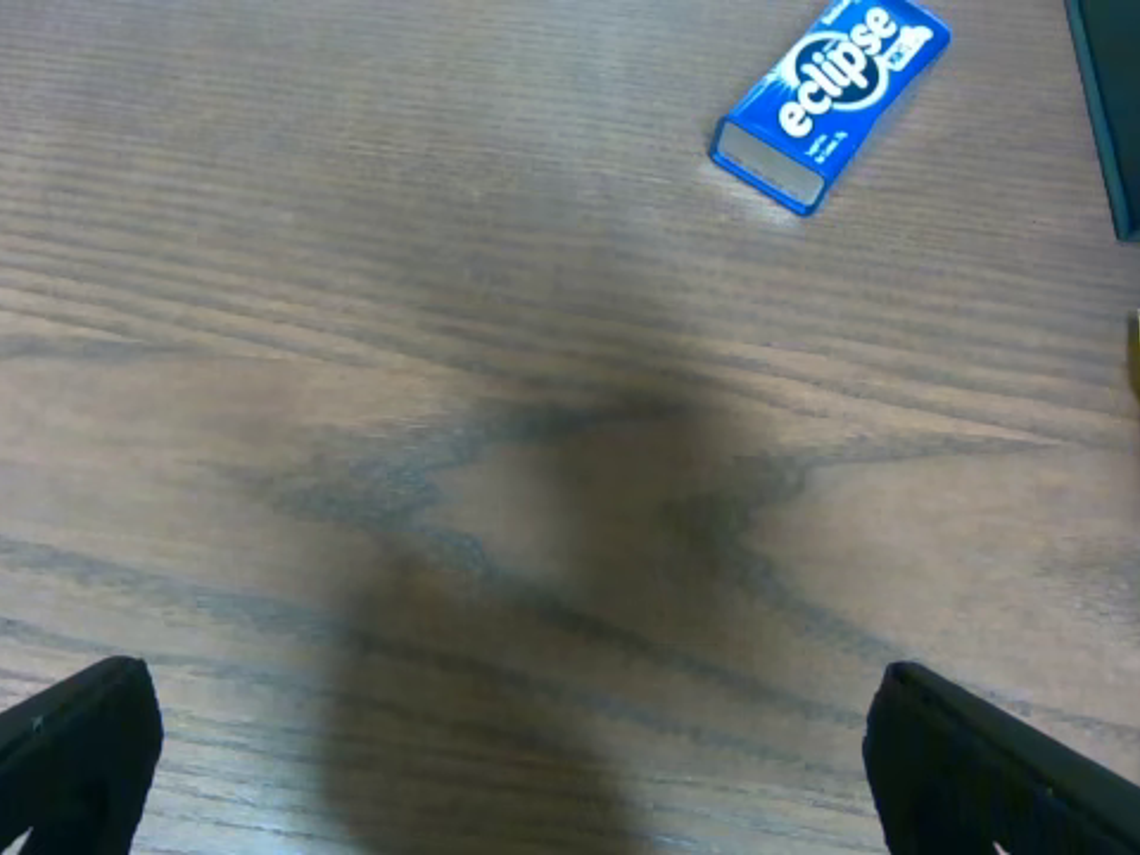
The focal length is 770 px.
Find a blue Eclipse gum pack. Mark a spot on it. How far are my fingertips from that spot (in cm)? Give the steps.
Where the fingertips would meet: at (500, 703), depth ≈ 9.5 cm
Blue Eclipse gum pack: at (789, 138), depth ≈ 22.6 cm
Forward = object depth − fingertip depth = 22.6 − 9.5 = 13.1 cm
Right of the fingertips ≈ 8.4 cm
Down from the fingertips ≈ -12.0 cm
Straight-line distance = √(forward² + right² + down²) = √(13.1² + 8.4² + (-12.0)²) = 19.7 cm
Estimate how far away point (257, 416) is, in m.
0.217
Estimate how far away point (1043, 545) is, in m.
0.203
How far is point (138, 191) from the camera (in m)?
0.245
